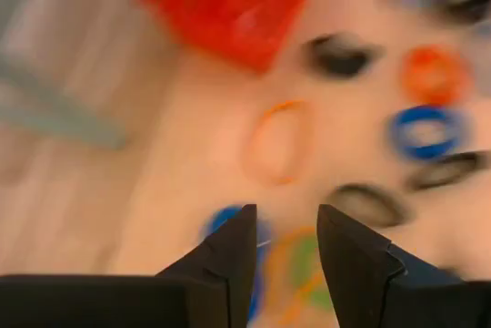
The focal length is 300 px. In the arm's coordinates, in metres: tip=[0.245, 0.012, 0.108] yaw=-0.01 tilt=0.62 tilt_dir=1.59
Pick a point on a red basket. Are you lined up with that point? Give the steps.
Red basket: pixel (261, 22)
Where the gripper would land if lowered vertically: (277, 234)
Offset right in the picture ≈ -0.010 m
Offset up in the picture ≈ 0.188 m
Picture right, in the arm's axes = (cos(yaw), sin(yaw)) = (cos(-0.01), sin(-0.01)) = (1.000, -0.010)
Picture up, in the arm's axes = (-sin(yaw), cos(yaw)) = (0.010, 1.000)
Move = offset right × picture right + offset up × picture up = -0.010 × (1.000, -0.010) + 0.188 × (0.010, 1.000) = (-0.008, 0.188) m
Goal = tip + move = (0.245, 0.012) + (-0.008, 0.188) = (0.237, 0.200) m
Length of the move = √((-0.008)² + 0.188²) = 0.188 m
Lined up (within 0.02 m)? 0.188 ≥ 0.02, so no
